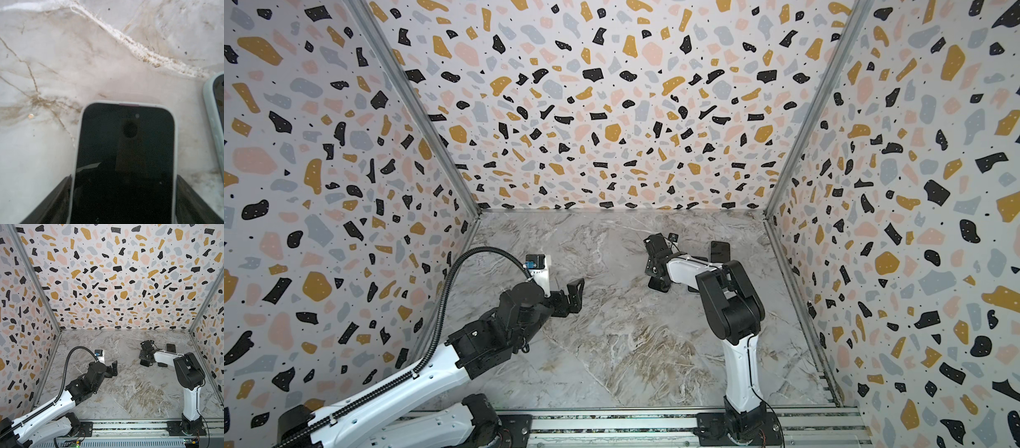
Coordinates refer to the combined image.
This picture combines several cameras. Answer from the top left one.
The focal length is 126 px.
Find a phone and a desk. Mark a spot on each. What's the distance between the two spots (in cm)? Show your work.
Phone: pixel (124, 147), depth ≈ 8.7 cm
Desk: pixel (22, 58), depth ≈ 12.3 cm
Difference across the image ≈ 12.3 cm
Depth difference = 12.3 - 8.7 = 3.6 cm
Distance = sqrt(difference across the image^2 + depth difference^2) = sqrt(12.3^2 + 3.6^2) = 12.8 cm
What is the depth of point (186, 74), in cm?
10.9
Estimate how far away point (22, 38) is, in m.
0.126
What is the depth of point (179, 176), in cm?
8.9
